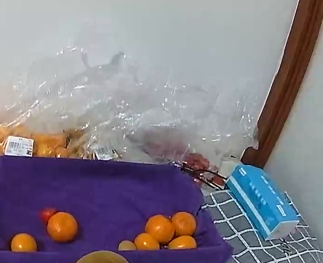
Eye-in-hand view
| the surface at <284, 155> depth | 78.2 centimetres. |
| farther of the surface at <167, 100> and the small red fruit near <48, 213> | The surface at <167, 100>. |
| camera depth of the surface at <66, 157> | 47.5 centimetres. |
